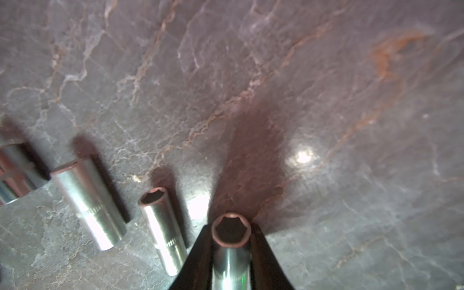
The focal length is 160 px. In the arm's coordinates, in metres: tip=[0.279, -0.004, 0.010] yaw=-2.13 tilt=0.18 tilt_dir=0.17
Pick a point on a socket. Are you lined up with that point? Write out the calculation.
Socket: at (230, 264)
Spot straight below the gripper: (230, 235)
Gap right in the image ≈ 0.002 m
Gap up in the image ≈ 0.004 m
Image right, in the arm's axes = (cos(yaw), sin(yaw)) = (cos(-2.13), sin(-2.13)) = (-0.531, -0.848)
Image up, in the arm's axes = (-sin(yaw), cos(yaw)) = (0.848, -0.531)
Move = gap right × image right + gap up × image up = 0.002 × (-0.531, -0.848) + 0.004 × (0.848, -0.531) = (0.002, -0.004) m
Goal = tip + move = (0.279, -0.004) + (0.002, -0.004) = (0.281, -0.008) m
Distance to move = √(0.002² + (-0.004)²) = 0.004 m
Lined up (within 0.02 m)? 0.004 < 0.02, so yes
